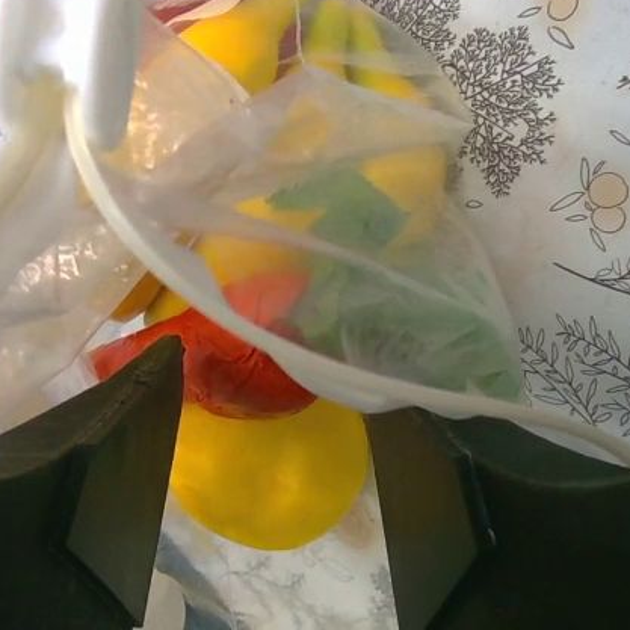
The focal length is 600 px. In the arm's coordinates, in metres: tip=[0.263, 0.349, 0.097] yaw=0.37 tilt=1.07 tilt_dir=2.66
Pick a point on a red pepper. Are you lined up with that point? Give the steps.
Red pepper: at (233, 376)
Going straight down, the gripper lands at: (460, 308)
Error right in the image ≈ -0.016 m
Error up in the image ≈ -0.012 m
Image right, in the arm's axes = (cos(yaw), sin(yaw)) = (cos(0.37), sin(0.37)) = (0.932, 0.362)
Image up, in the arm's axes = (-sin(yaw), cos(yaw)) = (-0.362, 0.932)
Move = error right * image right + error up * image up = -0.016 * (0.932, 0.362) + (-0.012) * (-0.362, 0.932) = (-0.011, -0.017) m
New position = tip + move = (0.263, 0.349) + (-0.011, -0.017) = (0.252, 0.332) m
Distance to move = sqrt((-0.011)^2 + (-0.017)^2) = 0.02025 m
Lined up (within 0.02 m)? 0.02025 >= 0.02, so no
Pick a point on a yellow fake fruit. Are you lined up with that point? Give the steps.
Yellow fake fruit: at (269, 482)
Going straight down, the gripper lands at: (460, 308)
Error right in the image ≈ -0.031 m
Error up in the image ≈ -0.057 m
Image right, in the arm's axes = (cos(yaw), sin(yaw)) = (cos(0.37), sin(0.37)) = (0.932, 0.362)
Image up, in the arm's axes = (-sin(yaw), cos(yaw)) = (-0.362, 0.932)
Move = error right * image right + error up * image up = -0.031 * (0.932, 0.362) + (-0.057) * (-0.362, 0.932) = (-0.008, -0.064) m
New position = tip + move = (0.263, 0.349) + (-0.008, -0.064) = (0.255, 0.285) m
Distance to move = sqrt((-0.008)^2 + (-0.064)^2) = 0.064 m
Lined up (within 0.02 m)? 0.064 >= 0.02, so no
